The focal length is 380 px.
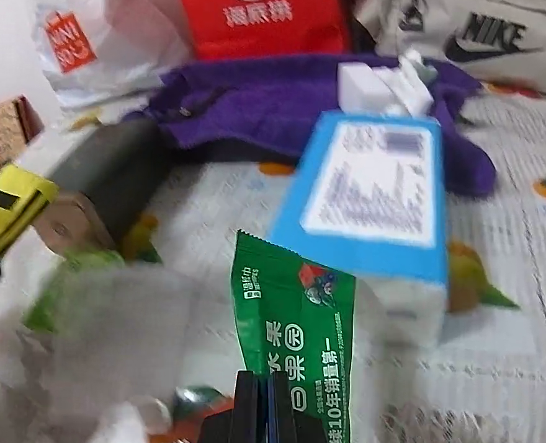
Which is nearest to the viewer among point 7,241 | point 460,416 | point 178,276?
point 460,416

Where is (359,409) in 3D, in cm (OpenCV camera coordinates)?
(4.4, 9.2, 17.0)

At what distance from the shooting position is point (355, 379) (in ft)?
0.596

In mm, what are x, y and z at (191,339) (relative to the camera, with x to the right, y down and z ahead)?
(-49, 70, 217)

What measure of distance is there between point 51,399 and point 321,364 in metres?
0.181

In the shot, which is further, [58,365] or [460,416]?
[58,365]

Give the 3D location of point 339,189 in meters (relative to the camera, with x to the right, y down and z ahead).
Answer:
(0.036, -0.018, 0.205)

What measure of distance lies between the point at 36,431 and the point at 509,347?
289 mm

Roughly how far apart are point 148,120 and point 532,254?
331mm

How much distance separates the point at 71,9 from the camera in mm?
442

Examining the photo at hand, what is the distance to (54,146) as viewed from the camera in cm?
49.9

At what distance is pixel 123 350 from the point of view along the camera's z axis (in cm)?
21.7

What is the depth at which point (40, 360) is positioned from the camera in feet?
0.718

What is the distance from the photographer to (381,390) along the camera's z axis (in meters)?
0.175

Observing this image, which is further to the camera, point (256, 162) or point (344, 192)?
point (256, 162)

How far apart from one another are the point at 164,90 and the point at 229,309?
345 mm

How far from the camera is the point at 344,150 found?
0.768ft

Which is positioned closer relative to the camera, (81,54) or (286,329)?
(286,329)

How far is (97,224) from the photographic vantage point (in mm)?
267

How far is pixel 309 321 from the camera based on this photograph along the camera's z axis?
140mm

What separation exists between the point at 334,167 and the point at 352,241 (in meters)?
0.061

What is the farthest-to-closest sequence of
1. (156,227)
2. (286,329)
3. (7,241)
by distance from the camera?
(156,227), (7,241), (286,329)

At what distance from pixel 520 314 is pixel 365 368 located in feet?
0.343
